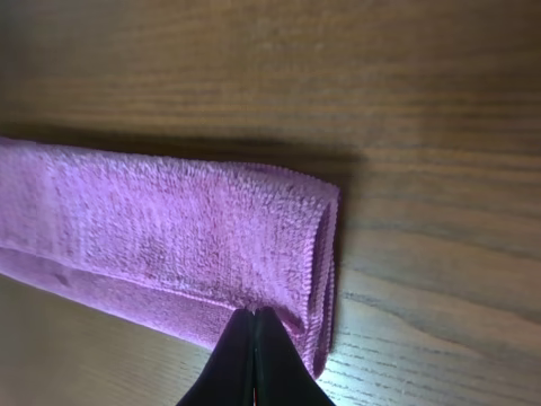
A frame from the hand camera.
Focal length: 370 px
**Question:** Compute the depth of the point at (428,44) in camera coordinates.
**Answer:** The point at (428,44) appears at a camera distance of 16 cm.

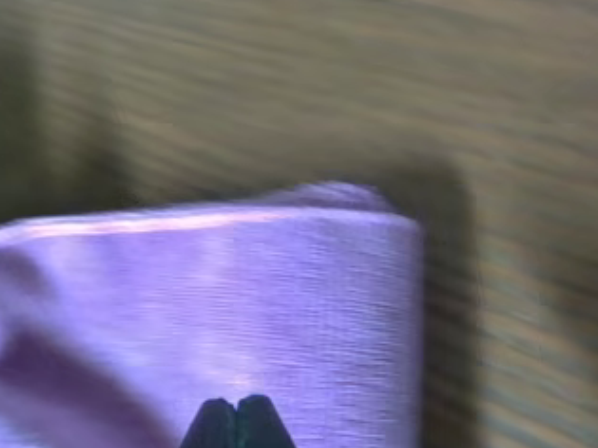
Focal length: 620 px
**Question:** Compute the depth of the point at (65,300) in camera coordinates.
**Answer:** The point at (65,300) appears at a camera distance of 20 cm.

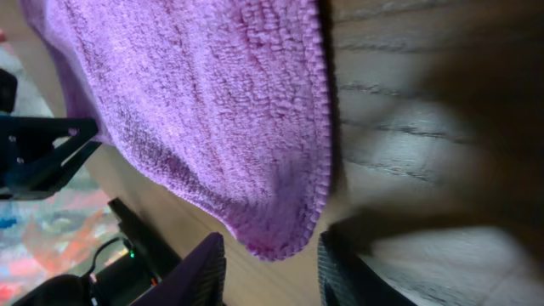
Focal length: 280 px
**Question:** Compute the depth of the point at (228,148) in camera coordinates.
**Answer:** The point at (228,148) appears at a camera distance of 10 cm.

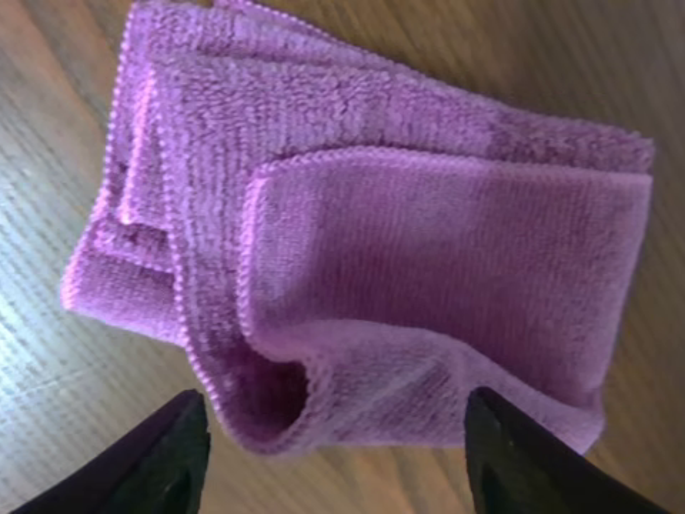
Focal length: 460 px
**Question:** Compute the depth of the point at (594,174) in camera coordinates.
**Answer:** The point at (594,174) appears at a camera distance of 14 cm.

